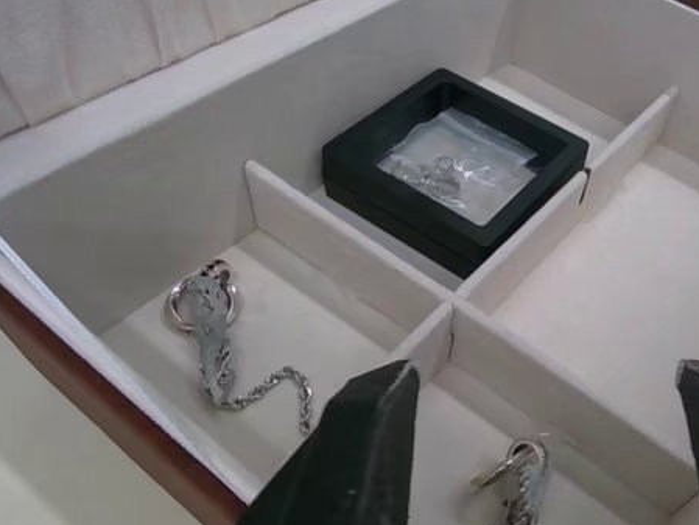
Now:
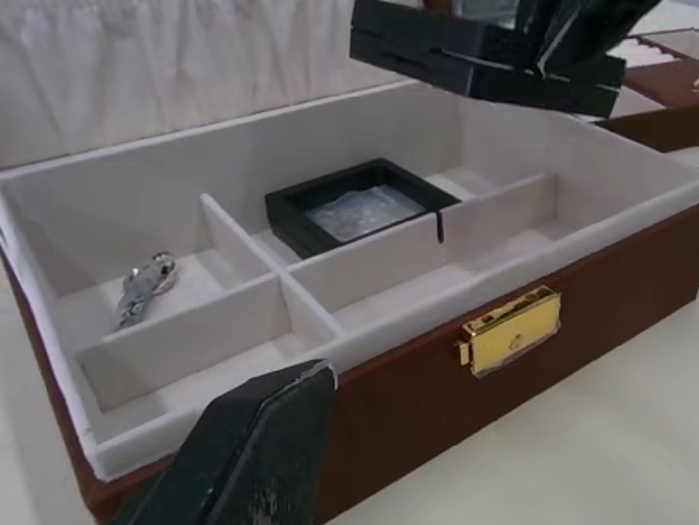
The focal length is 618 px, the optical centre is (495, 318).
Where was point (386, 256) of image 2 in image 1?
[537, 239]
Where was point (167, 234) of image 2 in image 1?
[207, 228]
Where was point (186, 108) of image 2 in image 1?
[188, 21]
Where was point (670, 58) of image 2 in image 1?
out of view
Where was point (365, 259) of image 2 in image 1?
[521, 251]
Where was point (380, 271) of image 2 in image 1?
[529, 259]
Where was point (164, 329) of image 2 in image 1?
hidden
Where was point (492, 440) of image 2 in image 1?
out of view
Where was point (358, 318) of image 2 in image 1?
[518, 326]
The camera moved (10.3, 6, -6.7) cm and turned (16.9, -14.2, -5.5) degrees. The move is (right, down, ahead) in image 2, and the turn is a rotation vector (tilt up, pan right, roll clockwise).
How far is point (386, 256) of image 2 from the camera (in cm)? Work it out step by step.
Match in image 1: (537, 239)
Lens distortion: small
Corrected for the turn = (537, 239) rotated by (-16.9, 14.2, 5.5) degrees = (698, 437)
Shift in x = 698 − 386 = 312 px
Pixels from centre = 698 − 495 = 203 px
Depth = (focal length × move right − pixels from centre × move ahead) ÷ shift = (618 × 10.3 − 203 × (-6.7)) ÷ 312 = (6365.4 − (-1360.1)) ÷ 312 = 7725.5 ÷ 312 = 24.8 cm
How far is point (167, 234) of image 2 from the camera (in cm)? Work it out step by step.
Match in image 1: (207, 228)
Lens distortion: small
Corrected for the turn = (207, 228) rotated by (-16.9, 14.2, 5.5) degrees = (379, 394)
Shift in x = 379 − 167 = 212 px
Pixels from centre = 379 − 495 = -116 px
Depth = (focal length × move right − pixels from centre × move ahead) ÷ shift = (618 × 10.3 − (-116) × (-6.7)) ÷ 212 = (6365.4 − 777.2) ÷ 212 = 5588.2 ÷ 212 = 26.4 cm
